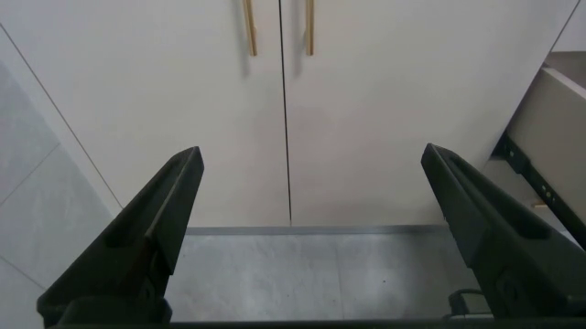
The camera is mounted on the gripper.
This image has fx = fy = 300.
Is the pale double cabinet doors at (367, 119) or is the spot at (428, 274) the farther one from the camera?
The spot at (428, 274)
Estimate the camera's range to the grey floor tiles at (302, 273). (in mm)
Approx. 748mm
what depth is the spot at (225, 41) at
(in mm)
Approx. 430mm
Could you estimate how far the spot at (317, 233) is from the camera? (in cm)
Approx. 83.0cm
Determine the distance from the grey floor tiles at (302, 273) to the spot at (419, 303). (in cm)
Approx. 27.9cm
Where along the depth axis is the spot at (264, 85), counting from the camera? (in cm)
Approx. 47.8cm
